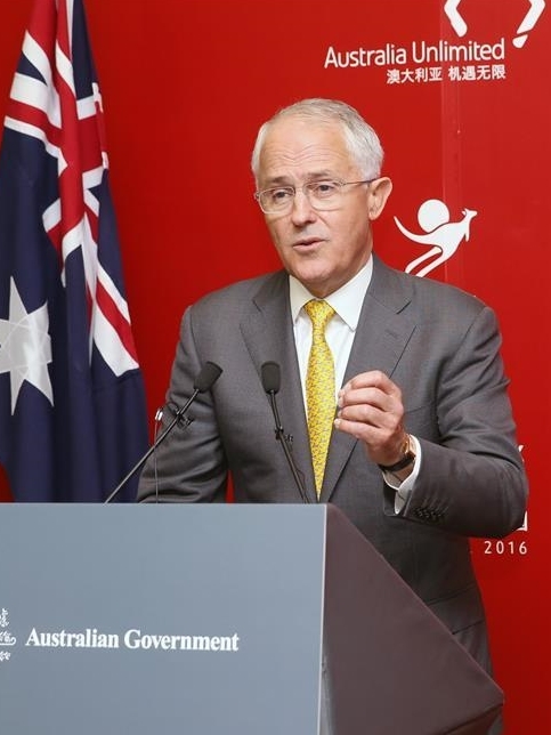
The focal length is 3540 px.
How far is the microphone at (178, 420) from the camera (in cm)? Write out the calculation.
Edges: (214, 363), (113, 501)
Real size across the view ≈ 20.8 cm
Apparent size = sqrt((214 - 113)^2 + (501 - 363)^2) = 171 px
Depth = focal length * real size / apparent size = 3540 * 20.8 / 171 = 430.6 cm
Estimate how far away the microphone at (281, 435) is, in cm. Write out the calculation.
Edges: (268, 361), (301, 501)
Real size across the view ≈ 17.5 cm
Apparent size = sqrt((301 - 268)^2 + (501 - 361)^2) = 144 px
Depth = focal length * real size / apparent size = 3540 * 17.5 / 144 = 430.2 cm
